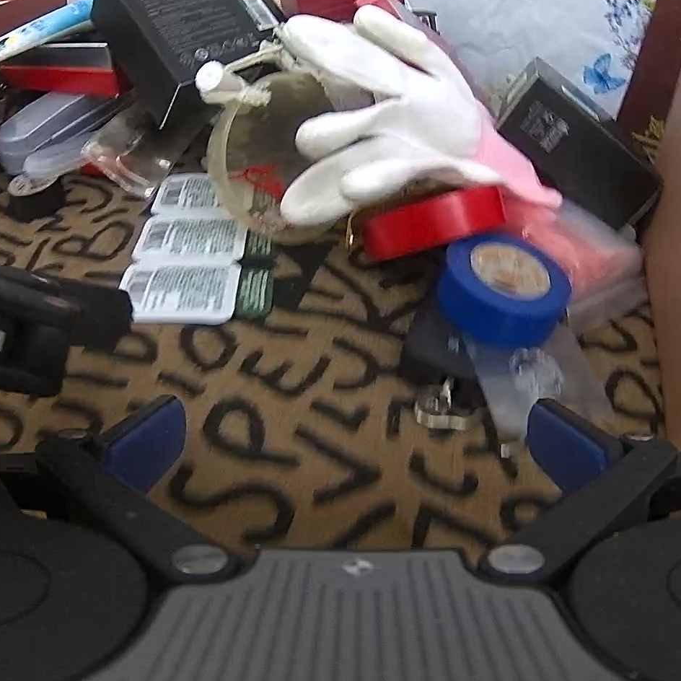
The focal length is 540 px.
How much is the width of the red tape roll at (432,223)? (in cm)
Around 2.1 centimeters, I'd say.
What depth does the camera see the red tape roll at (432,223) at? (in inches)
Roughly 9.2 inches.
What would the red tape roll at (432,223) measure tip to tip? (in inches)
Around 2.7 inches, longest side.
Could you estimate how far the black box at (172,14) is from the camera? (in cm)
About 27.1 centimeters from the camera.
